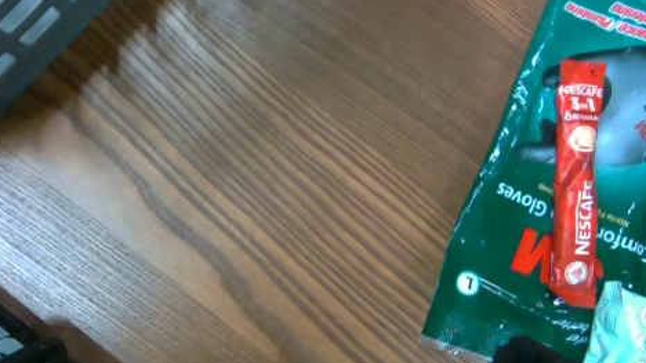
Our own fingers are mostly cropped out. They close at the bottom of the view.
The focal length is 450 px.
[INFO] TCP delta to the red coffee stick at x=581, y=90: 18.5cm to the right, 1.2cm up and 21.4cm forward
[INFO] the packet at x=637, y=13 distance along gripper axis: 24.2cm
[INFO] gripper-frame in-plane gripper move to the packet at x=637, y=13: 22.5cm to the right and 5.6cm up
